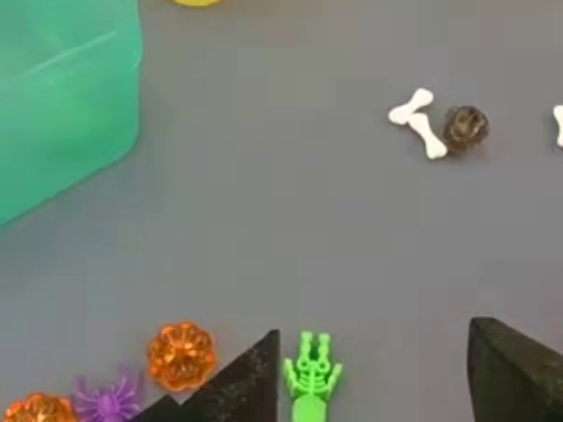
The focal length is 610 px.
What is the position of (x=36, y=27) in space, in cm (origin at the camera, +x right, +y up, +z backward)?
(-12.0, 9.0, -30.7)

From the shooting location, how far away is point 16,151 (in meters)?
0.220

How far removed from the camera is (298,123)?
282 mm

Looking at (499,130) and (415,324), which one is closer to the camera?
(415,324)

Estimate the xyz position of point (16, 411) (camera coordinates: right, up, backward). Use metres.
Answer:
(-0.083, -0.063, -0.190)

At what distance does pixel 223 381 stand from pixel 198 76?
23.9 cm

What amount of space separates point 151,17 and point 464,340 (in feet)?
0.732

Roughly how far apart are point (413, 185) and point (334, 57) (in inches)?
3.41

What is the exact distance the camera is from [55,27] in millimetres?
290

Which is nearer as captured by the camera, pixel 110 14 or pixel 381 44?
pixel 110 14

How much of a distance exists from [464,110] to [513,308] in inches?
3.70

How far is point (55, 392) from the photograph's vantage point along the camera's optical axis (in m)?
0.204

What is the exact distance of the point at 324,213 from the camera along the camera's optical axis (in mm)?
252

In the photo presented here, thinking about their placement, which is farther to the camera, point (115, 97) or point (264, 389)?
point (115, 97)

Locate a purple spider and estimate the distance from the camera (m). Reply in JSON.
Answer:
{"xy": [102, 402], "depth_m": 0.198}

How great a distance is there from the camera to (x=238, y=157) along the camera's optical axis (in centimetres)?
26.9

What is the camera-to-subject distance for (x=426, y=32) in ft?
1.067

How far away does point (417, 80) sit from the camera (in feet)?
0.994

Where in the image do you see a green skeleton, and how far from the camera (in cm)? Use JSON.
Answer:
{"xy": [309, 383], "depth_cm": 20.0}
